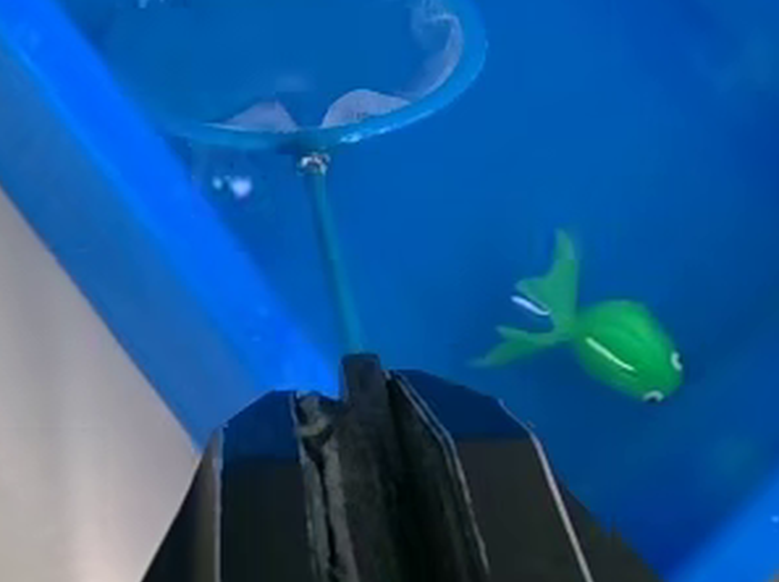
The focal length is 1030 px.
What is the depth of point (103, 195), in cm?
15.5
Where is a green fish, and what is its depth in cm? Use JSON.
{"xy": [617, 339], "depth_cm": 20.8}
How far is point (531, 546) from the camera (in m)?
0.066
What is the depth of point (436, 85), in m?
0.221
